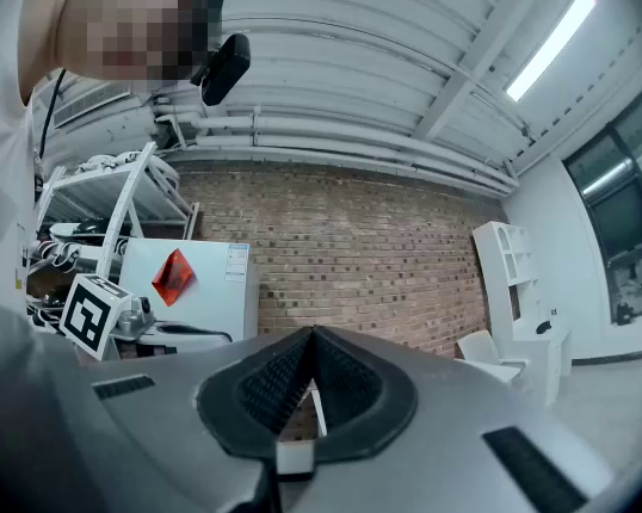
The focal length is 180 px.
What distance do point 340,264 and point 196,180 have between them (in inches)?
56.64

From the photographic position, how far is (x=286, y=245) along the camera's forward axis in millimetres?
1305

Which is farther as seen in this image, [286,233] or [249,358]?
[286,233]

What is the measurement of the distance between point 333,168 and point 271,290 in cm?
123.1

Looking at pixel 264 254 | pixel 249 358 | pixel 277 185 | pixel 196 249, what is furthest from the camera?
pixel 277 185

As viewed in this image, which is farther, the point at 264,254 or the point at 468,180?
the point at 468,180

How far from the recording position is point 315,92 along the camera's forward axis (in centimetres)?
119.1

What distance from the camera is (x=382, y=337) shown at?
1255 mm

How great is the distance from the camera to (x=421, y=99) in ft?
3.95

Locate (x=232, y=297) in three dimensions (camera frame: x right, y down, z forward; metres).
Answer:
(-0.298, 0.144, 0.569)

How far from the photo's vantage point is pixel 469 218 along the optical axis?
5.928ft

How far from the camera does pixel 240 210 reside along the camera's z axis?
4.291ft

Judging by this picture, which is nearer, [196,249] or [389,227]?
[196,249]

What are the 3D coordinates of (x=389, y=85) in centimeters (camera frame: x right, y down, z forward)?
(61.3, -145.4, 110.6)

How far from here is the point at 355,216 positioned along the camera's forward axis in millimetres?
1484

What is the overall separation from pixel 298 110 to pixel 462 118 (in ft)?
5.69

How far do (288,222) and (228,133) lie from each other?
964 millimetres

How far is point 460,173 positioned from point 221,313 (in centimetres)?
243.5

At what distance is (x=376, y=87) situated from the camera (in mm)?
1137

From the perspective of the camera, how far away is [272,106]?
1.29 meters

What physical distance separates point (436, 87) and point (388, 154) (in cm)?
81.7

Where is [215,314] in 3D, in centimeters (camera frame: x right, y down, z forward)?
(-34.9, 20.0, 54.1)

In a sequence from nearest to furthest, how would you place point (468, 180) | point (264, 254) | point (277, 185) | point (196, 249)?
point (196, 249), point (264, 254), point (277, 185), point (468, 180)
